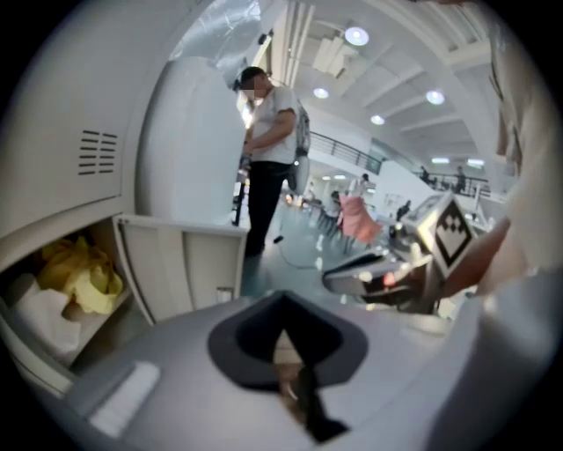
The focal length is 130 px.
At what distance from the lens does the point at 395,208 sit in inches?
162.78

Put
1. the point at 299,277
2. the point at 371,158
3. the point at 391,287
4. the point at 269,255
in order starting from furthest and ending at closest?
the point at 371,158 → the point at 269,255 → the point at 299,277 → the point at 391,287

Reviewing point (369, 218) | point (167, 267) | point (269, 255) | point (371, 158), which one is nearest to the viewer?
point (167, 267)

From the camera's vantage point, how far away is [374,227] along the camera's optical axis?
5.965 feet

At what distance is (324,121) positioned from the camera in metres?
4.218

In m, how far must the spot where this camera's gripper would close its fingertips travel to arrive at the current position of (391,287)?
0.118

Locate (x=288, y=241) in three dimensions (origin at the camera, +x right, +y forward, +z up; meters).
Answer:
(0.081, 1.924, -0.242)

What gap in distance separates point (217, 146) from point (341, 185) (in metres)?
5.210

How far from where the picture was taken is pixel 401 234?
144mm

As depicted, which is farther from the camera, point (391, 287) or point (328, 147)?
point (328, 147)

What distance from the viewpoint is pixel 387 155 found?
4.241m

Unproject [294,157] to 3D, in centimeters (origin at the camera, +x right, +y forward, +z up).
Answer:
(9.2, 96.7, 53.6)

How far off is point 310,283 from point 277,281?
0.328m

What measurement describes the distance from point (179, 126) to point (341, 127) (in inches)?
237.57

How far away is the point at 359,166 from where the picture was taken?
15.965 ft

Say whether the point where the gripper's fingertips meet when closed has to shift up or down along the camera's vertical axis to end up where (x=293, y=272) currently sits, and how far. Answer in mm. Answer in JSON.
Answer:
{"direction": "down", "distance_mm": 415}

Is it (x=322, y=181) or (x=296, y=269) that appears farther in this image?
(x=322, y=181)

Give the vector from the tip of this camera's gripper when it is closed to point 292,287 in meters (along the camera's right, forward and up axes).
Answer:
(0.076, 0.947, -0.475)

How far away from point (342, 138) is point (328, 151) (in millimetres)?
786

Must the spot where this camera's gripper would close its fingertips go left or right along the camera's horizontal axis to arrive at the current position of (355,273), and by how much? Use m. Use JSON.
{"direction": "right", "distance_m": 0.078}

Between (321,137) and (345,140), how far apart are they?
3.266 ft

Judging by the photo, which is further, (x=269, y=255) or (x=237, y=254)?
(x=269, y=255)

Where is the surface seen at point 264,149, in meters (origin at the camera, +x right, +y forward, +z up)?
(-0.130, 0.864, 0.544)

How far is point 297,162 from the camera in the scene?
111.5cm

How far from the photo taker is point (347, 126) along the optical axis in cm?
420.1

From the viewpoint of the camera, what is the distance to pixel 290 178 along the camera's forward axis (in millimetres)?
1223

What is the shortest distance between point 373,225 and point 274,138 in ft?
6.210
